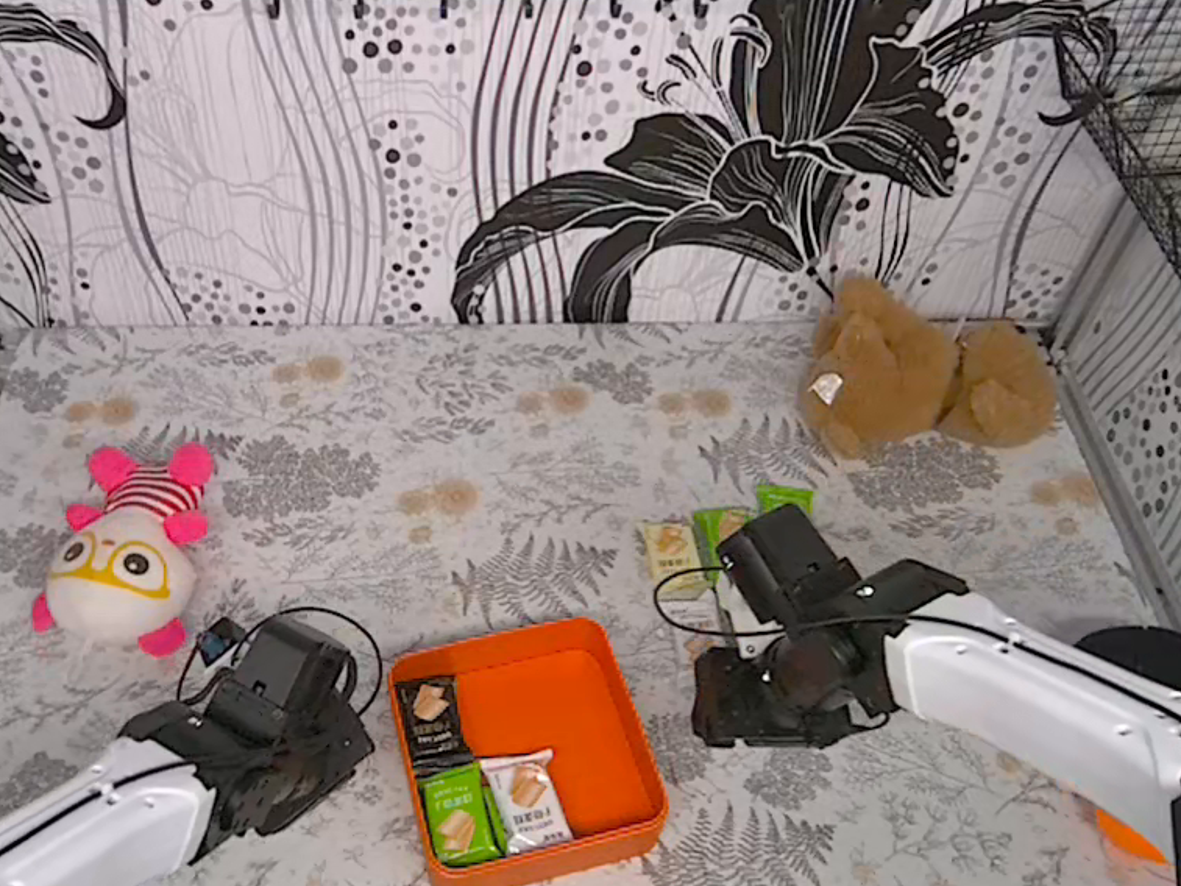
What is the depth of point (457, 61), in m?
1.034
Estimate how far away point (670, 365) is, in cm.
121.1
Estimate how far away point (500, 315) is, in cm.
126.2
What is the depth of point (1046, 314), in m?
1.262
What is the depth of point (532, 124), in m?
1.087
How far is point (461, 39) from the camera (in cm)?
101.6
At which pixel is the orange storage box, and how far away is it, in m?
(535, 755), 0.903 m
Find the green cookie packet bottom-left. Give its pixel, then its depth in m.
(467, 825), 0.861 m
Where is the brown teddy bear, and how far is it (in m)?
(880, 373), 1.070 m
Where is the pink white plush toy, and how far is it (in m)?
(122, 568), 0.960 m
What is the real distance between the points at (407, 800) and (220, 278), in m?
0.602
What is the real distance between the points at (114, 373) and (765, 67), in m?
0.719
